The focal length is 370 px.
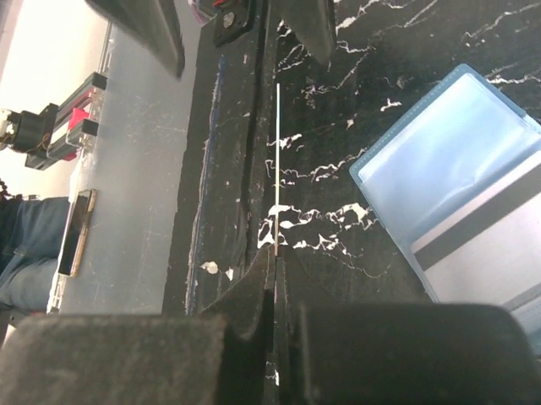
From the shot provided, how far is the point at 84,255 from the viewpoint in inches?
26.12

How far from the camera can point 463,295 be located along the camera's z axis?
0.184 meters

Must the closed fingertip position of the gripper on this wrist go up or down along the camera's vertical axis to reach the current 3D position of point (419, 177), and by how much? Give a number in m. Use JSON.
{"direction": "up", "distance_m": 0.036}

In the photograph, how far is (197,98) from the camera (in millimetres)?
482

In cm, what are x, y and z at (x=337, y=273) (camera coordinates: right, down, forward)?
(5.0, 5.3, 26.8)

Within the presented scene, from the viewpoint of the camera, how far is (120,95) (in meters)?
0.719

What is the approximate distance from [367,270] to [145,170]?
406 mm

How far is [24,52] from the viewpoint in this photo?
199.0 centimetres

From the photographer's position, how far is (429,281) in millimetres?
201

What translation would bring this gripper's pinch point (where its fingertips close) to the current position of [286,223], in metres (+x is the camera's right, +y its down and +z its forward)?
(0.012, -0.003, 0.168)

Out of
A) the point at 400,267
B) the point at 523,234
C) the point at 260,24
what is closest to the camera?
the point at 523,234

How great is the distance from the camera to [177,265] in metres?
0.428

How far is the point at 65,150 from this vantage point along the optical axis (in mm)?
897

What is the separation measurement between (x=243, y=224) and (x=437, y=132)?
203 mm

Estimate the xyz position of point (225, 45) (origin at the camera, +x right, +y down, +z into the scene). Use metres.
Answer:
(-0.057, -0.198, 0.466)

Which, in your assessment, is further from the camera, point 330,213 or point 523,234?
point 330,213

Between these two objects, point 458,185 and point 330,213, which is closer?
point 458,185

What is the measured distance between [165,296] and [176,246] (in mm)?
59

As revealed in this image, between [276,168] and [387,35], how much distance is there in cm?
14.4

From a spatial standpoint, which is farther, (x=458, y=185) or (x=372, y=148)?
(x=372, y=148)

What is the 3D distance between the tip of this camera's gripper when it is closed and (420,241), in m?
0.107

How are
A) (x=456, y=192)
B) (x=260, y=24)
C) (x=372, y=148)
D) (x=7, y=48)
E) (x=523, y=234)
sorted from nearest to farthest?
(x=523, y=234), (x=456, y=192), (x=372, y=148), (x=260, y=24), (x=7, y=48)

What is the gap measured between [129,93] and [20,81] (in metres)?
1.718

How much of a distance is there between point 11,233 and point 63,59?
1.362 m

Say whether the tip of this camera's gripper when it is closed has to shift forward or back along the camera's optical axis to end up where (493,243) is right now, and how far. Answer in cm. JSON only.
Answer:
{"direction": "forward", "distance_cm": 3.2}

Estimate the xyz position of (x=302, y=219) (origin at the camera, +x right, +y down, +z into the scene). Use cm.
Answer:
(2.7, 1.4, 30.5)

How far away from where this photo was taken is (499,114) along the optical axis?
0.199 metres
